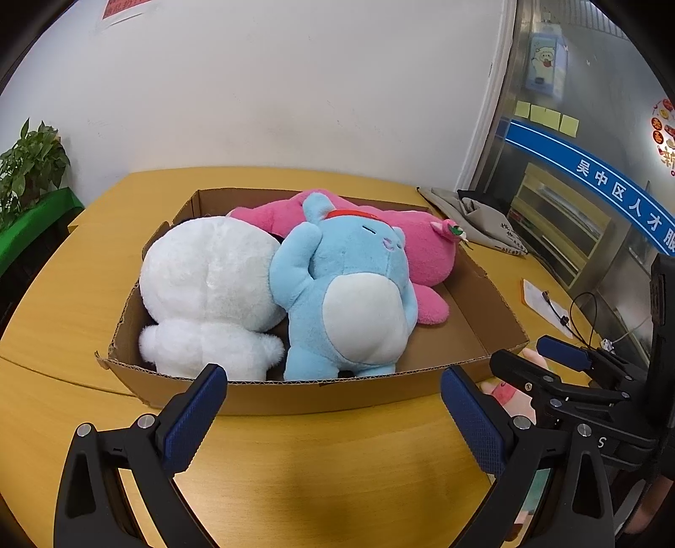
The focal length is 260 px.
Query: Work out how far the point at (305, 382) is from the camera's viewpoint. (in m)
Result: Estimated at 0.172 m.
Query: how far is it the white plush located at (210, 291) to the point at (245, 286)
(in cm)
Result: 2.9 cm or so.
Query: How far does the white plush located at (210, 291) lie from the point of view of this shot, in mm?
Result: About 189 mm from the camera.
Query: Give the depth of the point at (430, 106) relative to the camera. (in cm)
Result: Estimated at 71.3 cm.
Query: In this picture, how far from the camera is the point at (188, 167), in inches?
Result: About 28.1 in from the camera.
